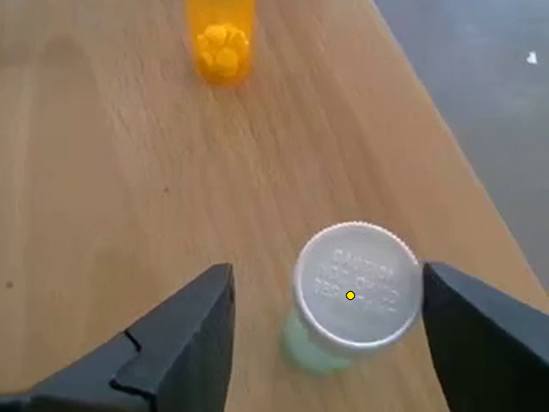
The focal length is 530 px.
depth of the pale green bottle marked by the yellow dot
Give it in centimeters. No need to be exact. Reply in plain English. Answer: It's roughly 10 cm from the lens.
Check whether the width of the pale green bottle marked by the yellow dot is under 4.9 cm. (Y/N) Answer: Y
